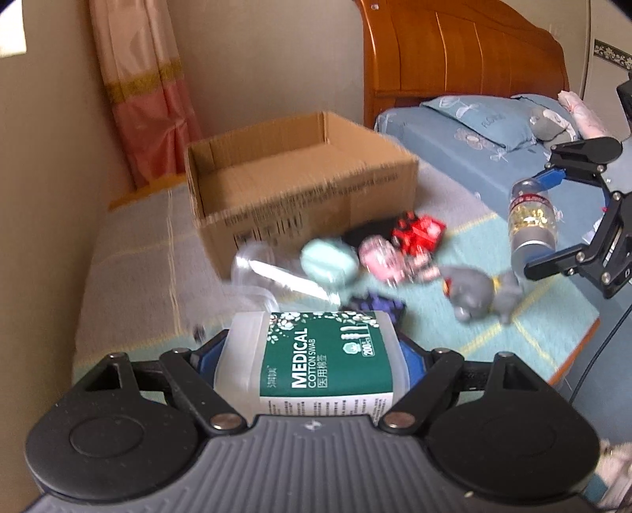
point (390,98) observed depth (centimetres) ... 99.2
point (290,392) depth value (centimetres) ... 10.0
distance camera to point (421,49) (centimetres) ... 89.3
